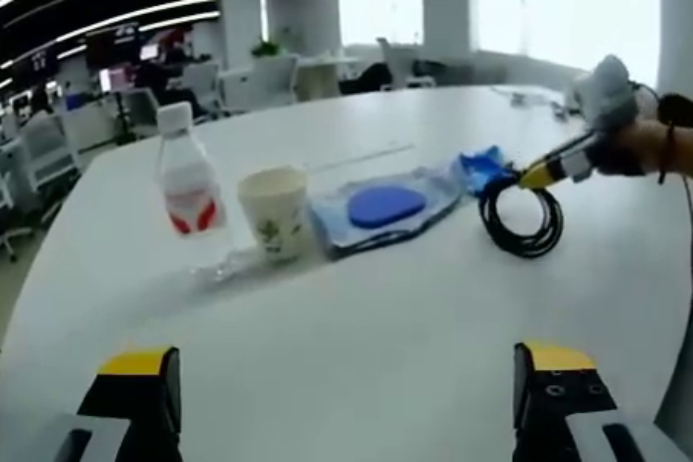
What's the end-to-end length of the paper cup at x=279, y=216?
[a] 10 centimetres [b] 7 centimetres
a
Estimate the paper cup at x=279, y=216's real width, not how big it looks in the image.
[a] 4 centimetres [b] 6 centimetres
b
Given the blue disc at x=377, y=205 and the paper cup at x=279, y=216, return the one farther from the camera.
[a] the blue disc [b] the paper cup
a
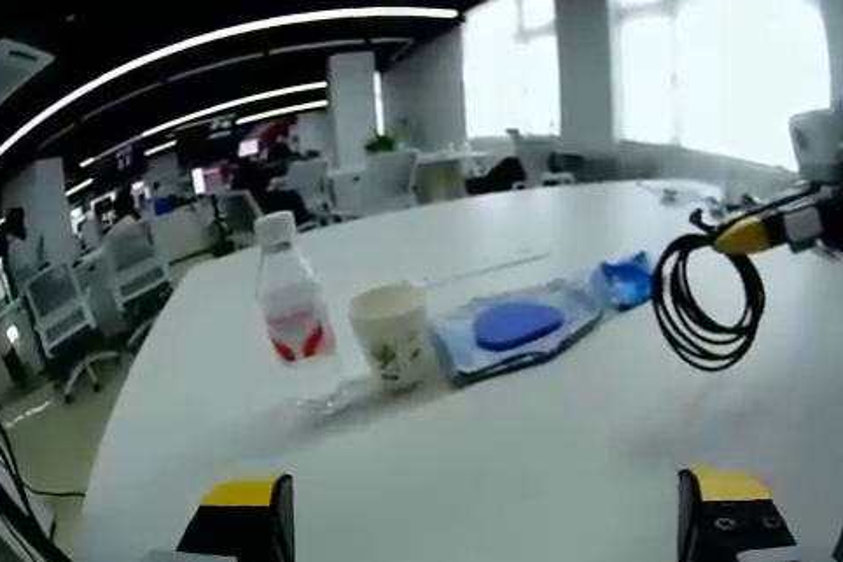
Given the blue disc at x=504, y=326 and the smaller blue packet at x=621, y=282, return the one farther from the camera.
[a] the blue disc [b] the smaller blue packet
b
